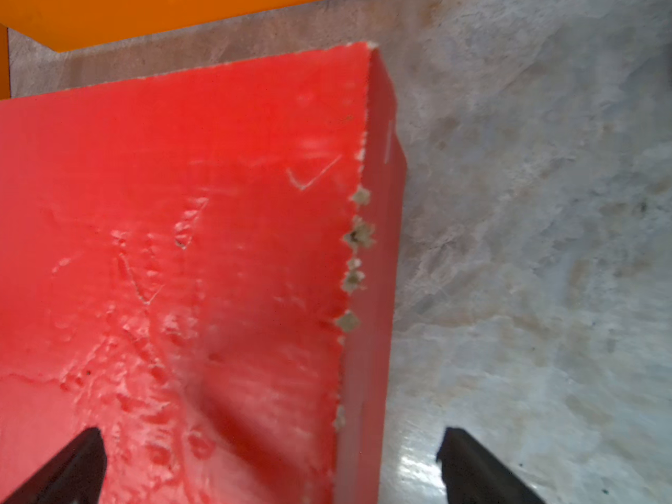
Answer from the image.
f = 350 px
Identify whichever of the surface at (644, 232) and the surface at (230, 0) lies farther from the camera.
The surface at (230, 0)
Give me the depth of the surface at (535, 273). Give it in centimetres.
Approx. 18.5 cm
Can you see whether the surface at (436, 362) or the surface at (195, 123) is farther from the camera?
The surface at (436, 362)
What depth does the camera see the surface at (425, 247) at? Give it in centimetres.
Approx. 19.8 cm
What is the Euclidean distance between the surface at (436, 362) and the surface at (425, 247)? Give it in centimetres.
Approx. 5.7 cm
